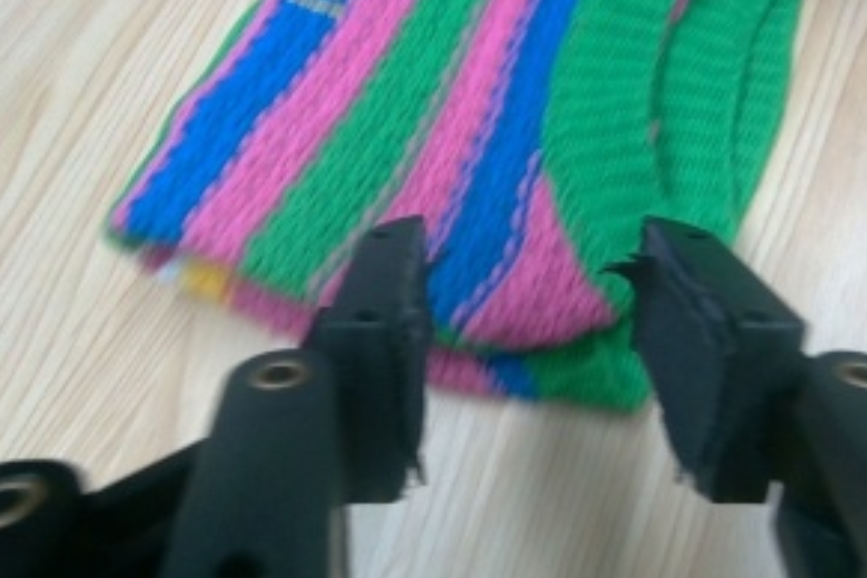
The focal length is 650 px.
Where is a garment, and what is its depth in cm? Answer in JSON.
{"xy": [451, 114], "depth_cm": 14.9}
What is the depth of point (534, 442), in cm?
12.8
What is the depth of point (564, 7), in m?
0.154
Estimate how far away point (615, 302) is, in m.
0.122
